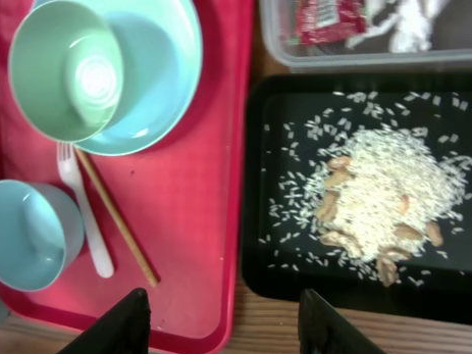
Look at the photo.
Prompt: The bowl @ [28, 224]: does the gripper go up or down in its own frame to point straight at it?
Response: down

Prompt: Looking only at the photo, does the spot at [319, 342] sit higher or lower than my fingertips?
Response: lower

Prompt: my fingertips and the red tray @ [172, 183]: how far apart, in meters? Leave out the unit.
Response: 0.245

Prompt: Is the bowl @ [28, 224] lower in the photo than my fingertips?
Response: no

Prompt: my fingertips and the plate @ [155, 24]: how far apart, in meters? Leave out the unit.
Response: 0.283

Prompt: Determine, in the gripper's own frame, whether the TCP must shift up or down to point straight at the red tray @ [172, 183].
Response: down

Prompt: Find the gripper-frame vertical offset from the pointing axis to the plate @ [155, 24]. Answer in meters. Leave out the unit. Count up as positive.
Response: 0.078

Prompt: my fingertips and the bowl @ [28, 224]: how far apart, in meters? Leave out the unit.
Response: 0.371

